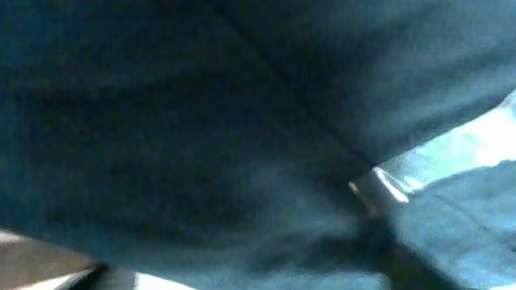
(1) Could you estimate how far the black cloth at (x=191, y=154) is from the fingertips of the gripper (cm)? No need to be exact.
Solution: The fingertips are 4 cm from the black cloth at (x=191, y=154).
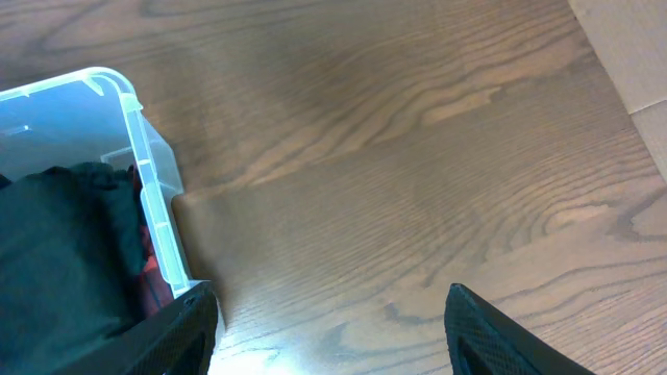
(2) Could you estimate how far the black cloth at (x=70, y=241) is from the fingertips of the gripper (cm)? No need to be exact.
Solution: The fingertips are 26 cm from the black cloth at (x=70, y=241).
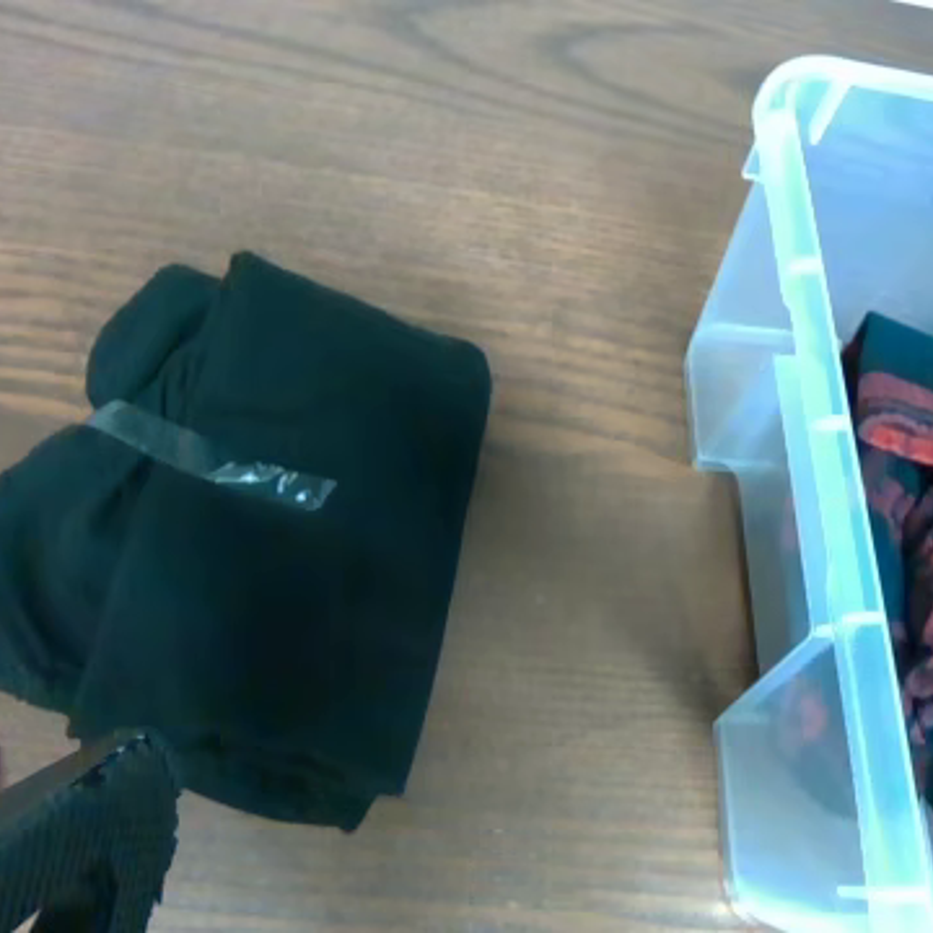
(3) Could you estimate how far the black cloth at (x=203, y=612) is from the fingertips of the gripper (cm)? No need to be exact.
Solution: The fingertips are 18 cm from the black cloth at (x=203, y=612).
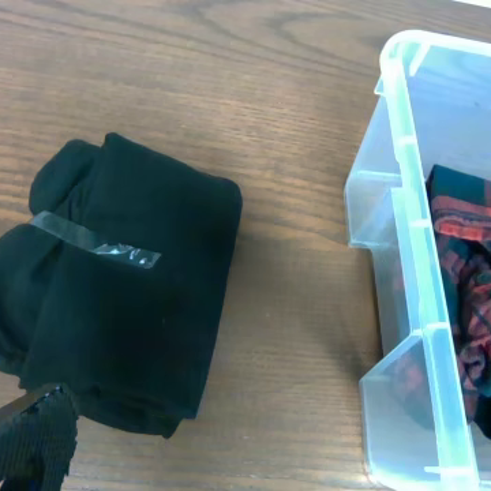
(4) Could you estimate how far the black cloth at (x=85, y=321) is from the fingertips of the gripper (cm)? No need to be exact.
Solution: The fingertips are 18 cm from the black cloth at (x=85, y=321).
